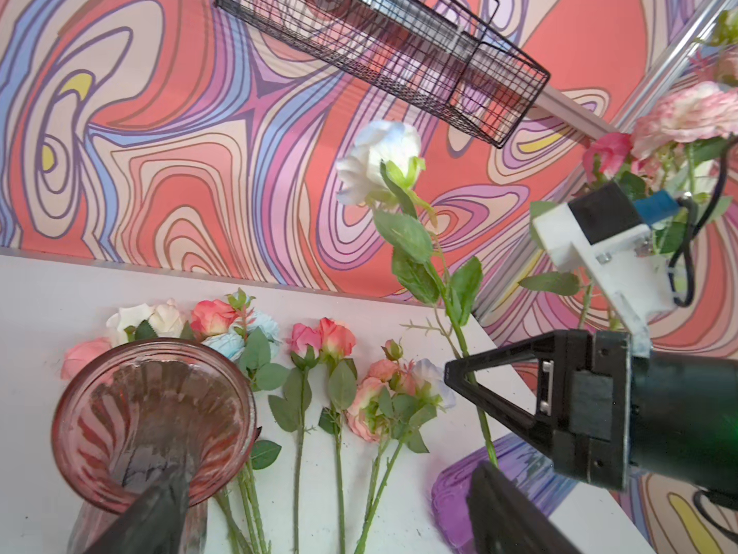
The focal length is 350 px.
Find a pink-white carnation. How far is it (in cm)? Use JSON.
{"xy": [702, 111], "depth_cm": 29.9}
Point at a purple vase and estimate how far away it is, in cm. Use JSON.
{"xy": [527, 467], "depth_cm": 35.5}
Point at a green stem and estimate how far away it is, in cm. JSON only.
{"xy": [369, 521], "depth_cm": 37.4}
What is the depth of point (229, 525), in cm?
34.4
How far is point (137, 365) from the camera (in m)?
0.210
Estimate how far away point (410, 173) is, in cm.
27.0
